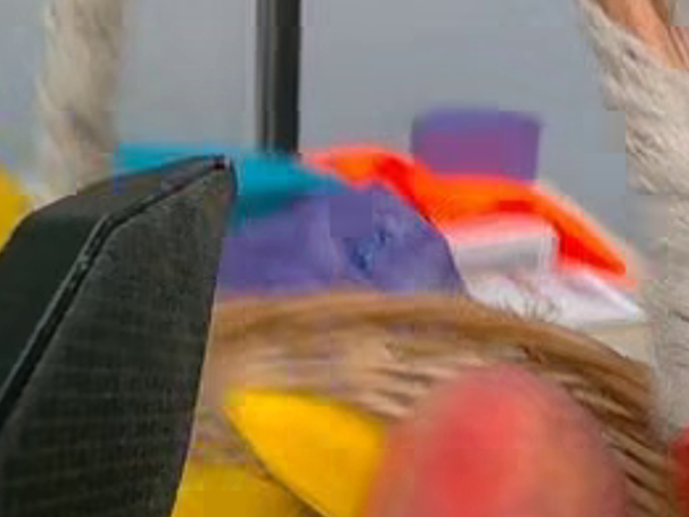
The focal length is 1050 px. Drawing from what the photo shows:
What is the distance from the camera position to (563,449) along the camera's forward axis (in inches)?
9.50

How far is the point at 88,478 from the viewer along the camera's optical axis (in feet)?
0.241

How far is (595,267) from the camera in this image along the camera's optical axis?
604mm

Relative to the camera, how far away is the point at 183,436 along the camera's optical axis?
9.1 cm

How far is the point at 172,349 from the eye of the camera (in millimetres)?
89

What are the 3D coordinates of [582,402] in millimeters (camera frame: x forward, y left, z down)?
(263, -61, 36)

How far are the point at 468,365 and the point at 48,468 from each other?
233 mm

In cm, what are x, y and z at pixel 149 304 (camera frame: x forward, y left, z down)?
(8.3, 1.5, 0.3)

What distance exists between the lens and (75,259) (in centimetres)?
7.5

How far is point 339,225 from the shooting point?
1.462 ft

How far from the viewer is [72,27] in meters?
0.234

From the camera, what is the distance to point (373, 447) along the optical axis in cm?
28.7

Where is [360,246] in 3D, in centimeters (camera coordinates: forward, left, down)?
(43.9, -0.8, -0.6)
